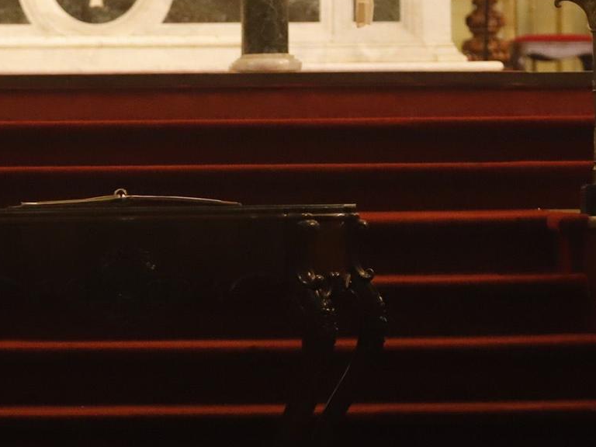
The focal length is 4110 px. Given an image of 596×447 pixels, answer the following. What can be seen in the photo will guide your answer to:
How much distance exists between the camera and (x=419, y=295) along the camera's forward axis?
468 inches

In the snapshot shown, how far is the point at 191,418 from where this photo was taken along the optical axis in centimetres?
1076

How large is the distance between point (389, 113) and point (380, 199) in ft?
5.22

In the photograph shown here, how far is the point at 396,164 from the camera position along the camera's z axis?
13.5 metres

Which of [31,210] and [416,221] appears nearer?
[31,210]

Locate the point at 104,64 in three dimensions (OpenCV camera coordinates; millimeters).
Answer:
(-958, -785, 20342)

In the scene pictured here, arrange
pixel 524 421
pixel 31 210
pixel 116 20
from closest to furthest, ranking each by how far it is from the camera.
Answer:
1. pixel 31 210
2. pixel 524 421
3. pixel 116 20

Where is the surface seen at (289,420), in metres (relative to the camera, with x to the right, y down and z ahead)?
(-0.02, 0.44, 9.32)

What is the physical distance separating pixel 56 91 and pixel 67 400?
12.3 feet

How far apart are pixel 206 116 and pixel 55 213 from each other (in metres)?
5.63

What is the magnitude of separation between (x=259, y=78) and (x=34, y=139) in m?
1.55

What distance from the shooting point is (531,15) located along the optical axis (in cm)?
2633

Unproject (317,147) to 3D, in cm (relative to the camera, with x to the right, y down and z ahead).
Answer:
(7, -26, 1410)

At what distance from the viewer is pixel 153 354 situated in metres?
11.2

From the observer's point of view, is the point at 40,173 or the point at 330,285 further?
the point at 40,173

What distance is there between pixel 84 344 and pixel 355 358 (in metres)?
1.99

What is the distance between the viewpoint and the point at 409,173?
43.8 ft

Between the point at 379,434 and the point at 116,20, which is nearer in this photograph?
the point at 379,434

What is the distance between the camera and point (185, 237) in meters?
9.25

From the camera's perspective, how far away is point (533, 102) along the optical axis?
49.1 ft

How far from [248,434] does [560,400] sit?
41.6 inches

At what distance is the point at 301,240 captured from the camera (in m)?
9.22

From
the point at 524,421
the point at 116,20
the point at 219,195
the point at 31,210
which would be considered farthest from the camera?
the point at 116,20
